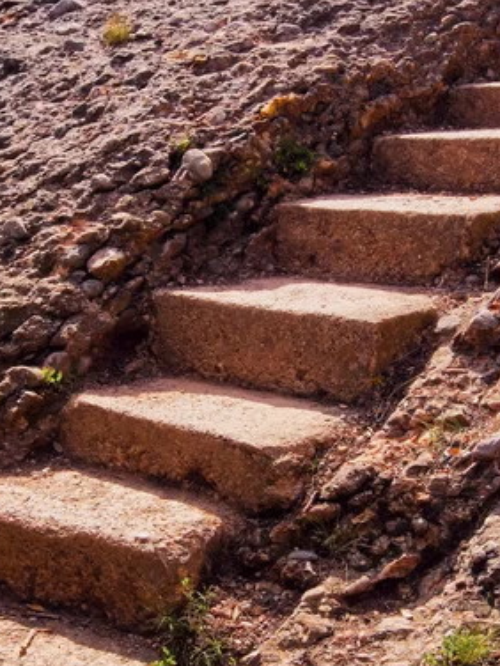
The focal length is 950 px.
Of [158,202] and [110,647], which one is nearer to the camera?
[110,647]

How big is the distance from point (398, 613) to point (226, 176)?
5.32ft

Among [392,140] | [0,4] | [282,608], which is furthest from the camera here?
[0,4]

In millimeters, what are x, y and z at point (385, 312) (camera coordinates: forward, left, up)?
(2455, -350, 52)

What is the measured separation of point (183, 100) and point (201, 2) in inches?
34.9

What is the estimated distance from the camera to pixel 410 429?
7.16 feet

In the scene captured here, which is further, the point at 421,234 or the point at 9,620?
the point at 421,234

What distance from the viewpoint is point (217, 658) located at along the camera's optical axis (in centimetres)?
197

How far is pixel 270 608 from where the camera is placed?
2.05 meters

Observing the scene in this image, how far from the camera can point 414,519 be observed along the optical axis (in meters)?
1.98

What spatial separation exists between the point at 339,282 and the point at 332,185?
1.66 ft

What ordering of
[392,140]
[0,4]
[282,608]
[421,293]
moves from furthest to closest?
[0,4], [392,140], [421,293], [282,608]

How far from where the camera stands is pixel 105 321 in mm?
2758

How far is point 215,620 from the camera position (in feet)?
6.68

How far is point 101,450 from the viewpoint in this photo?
2.52 meters

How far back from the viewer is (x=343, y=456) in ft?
7.29

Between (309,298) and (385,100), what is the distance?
101cm

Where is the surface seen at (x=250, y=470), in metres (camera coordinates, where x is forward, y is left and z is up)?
(2.23, 0.00, -0.32)

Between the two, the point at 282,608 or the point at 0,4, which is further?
the point at 0,4

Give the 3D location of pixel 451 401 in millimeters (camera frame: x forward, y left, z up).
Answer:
(2183, -463, -157)

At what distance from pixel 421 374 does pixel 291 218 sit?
891mm

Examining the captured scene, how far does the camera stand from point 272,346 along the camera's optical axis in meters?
2.58

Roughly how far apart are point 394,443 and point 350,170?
4.49 ft
